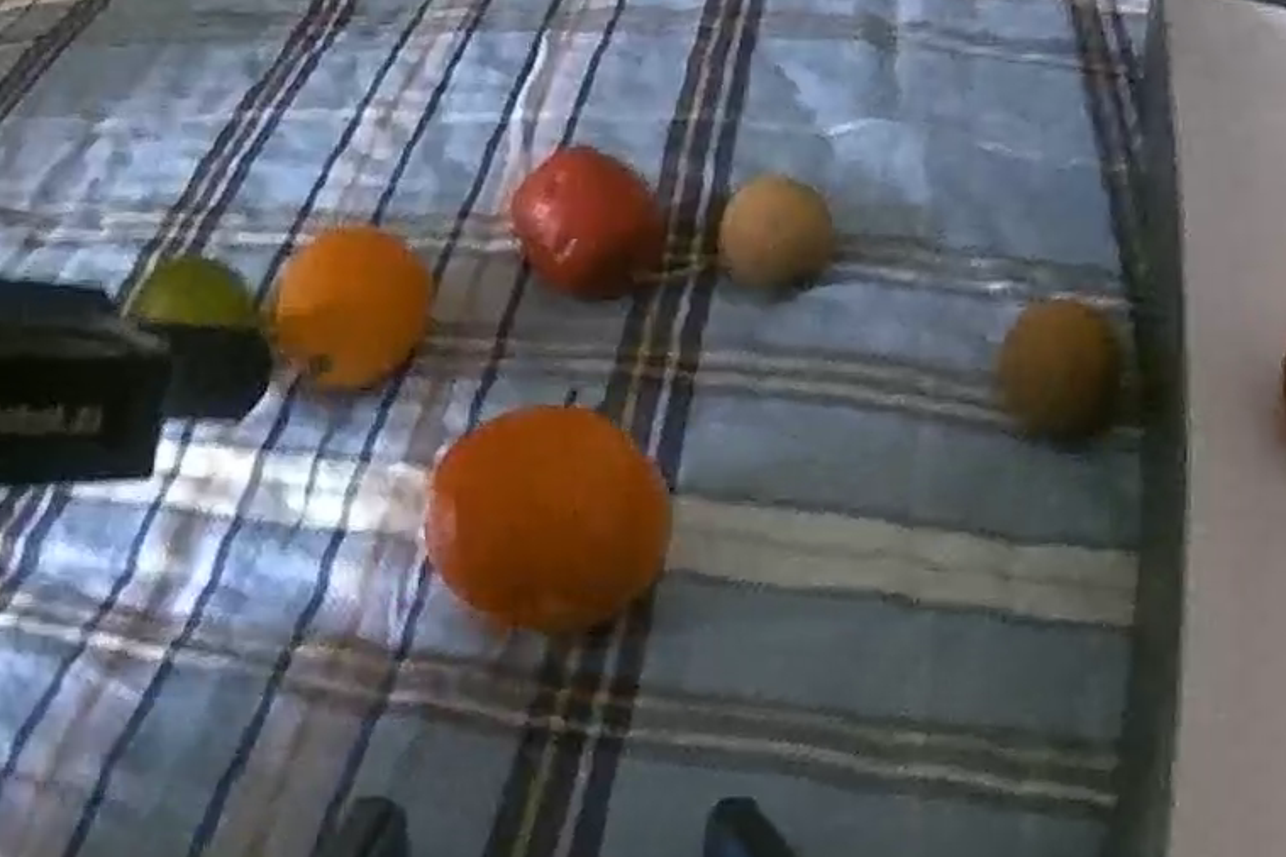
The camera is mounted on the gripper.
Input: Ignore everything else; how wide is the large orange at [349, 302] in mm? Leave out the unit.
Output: 33
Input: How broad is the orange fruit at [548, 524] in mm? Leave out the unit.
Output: 40
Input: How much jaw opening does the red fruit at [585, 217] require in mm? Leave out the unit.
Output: 31
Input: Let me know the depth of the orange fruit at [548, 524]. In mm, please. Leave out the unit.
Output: 196
